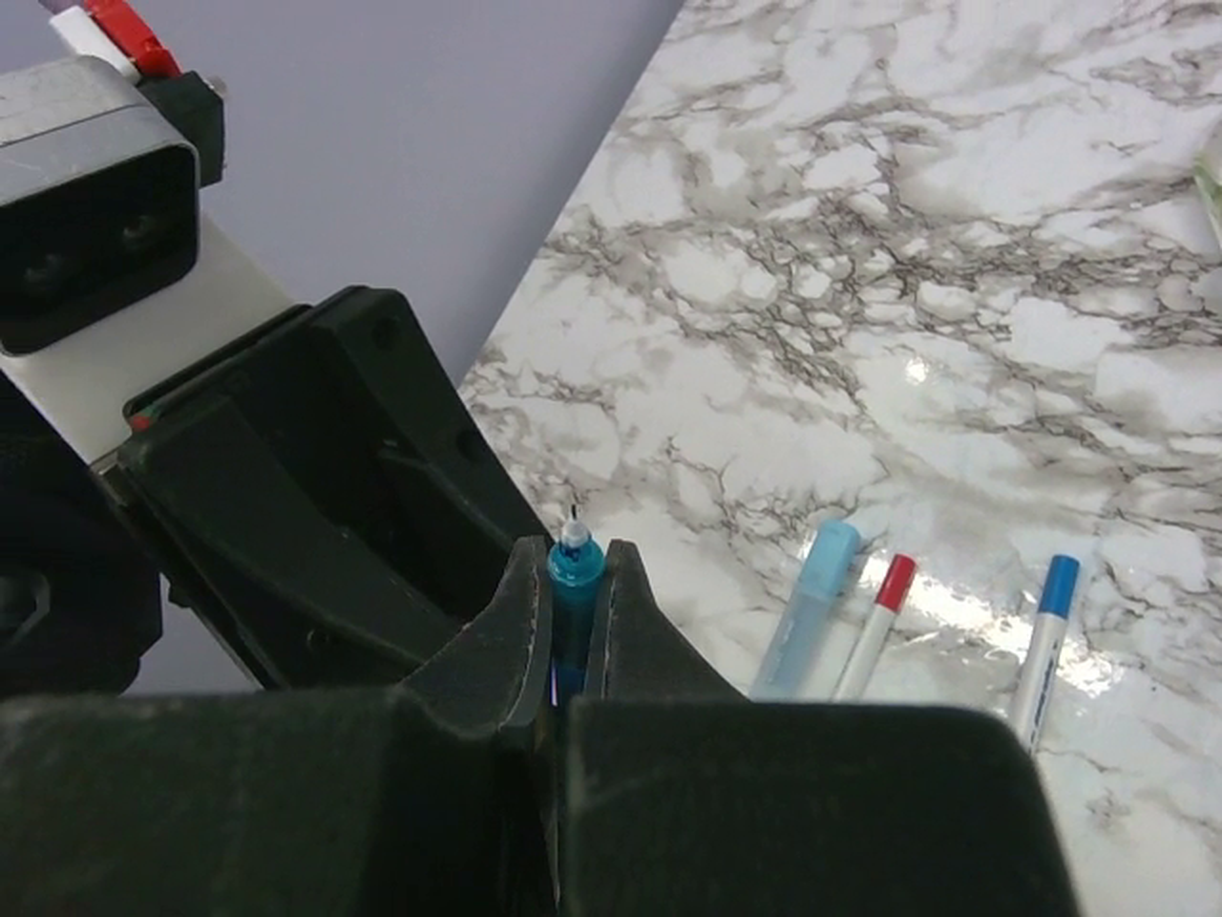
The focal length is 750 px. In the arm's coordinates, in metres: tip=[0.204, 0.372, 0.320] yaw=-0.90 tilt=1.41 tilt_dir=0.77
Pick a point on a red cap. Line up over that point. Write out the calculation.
Red cap: at (902, 572)
Going straight down, the gripper lands at: (939, 749)
Offset right in the image ~ 0.001 m
Offset up in the image ~ 0.090 m
Image right, in the arm's axes = (cos(yaw), sin(yaw)) = (cos(-0.90), sin(-0.90)) = (0.622, -0.783)
Image up, in the arm's axes = (-sin(yaw), cos(yaw)) = (0.783, 0.622)
Move = offset right * image right + offset up * image up = 0.001 * (0.622, -0.783) + 0.090 * (0.783, 0.622) = (0.071, 0.055) m
New position = tip + move = (0.204, 0.372) + (0.071, 0.055) = (0.275, 0.427) m
Length of the move = sqrt(0.071**2 + 0.055**2) = 0.090 m
Lined up to begin with (within 0.02 m)? 0.090 >= 0.02, so no
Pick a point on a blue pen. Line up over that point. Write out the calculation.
Blue pen: at (791, 650)
Going straight down, the gripper lands at: (939, 749)
Offset right in the image ~ -0.064 m
Offset up in the image ~ 0.056 m
Image right, in the arm's axes = (cos(yaw), sin(yaw)) = (cos(-0.90), sin(-0.90)) = (0.622, -0.783)
Image up, in the arm's axes = (-sin(yaw), cos(yaw)) = (0.783, 0.622)
Move = offset right * image right + offset up * image up = -0.064 * (0.622, -0.783) + 0.056 * (0.783, 0.622) = (0.004, 0.085) m
New position = tip + move = (0.204, 0.372) + (0.004, 0.085) = (0.208, 0.457) m
Length of the move = sqrt(0.004**2 + 0.085**2) = 0.085 m
Lined up to begin with (within 0.02 m)? 0.085 >= 0.02, so no
